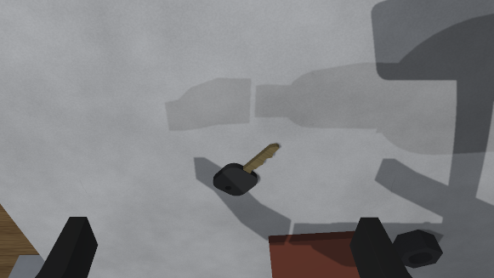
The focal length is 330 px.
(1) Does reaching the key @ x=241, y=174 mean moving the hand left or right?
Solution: right
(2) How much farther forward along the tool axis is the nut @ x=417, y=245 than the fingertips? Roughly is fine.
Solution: 2 inches
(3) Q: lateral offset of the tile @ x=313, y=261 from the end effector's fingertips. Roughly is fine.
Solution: right by 3 inches
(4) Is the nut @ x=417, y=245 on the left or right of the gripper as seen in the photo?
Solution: right
